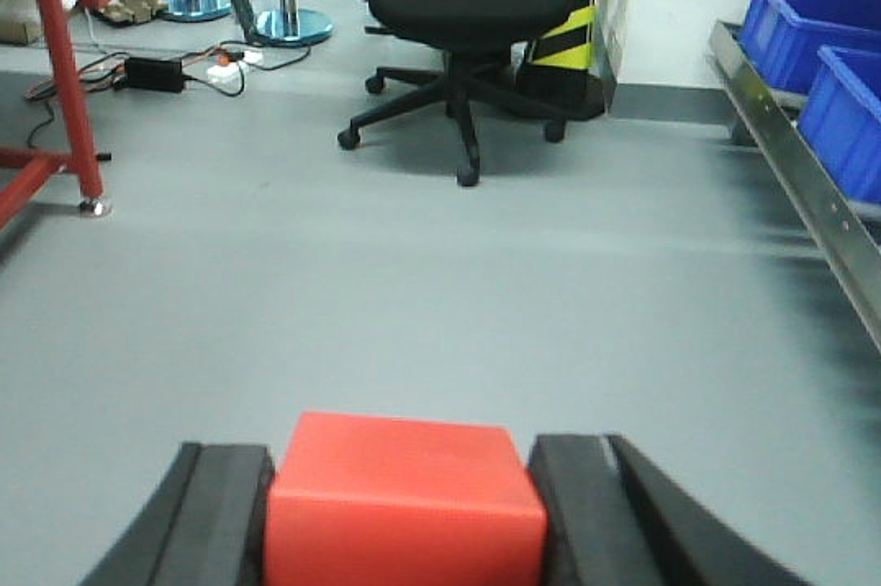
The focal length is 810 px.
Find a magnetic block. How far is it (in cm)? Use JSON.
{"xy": [403, 536], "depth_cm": 9.5}
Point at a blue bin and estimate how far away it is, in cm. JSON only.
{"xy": [858, 112], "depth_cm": 145.1}
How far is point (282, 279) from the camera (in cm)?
176.6
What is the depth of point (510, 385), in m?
1.512
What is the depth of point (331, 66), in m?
2.757
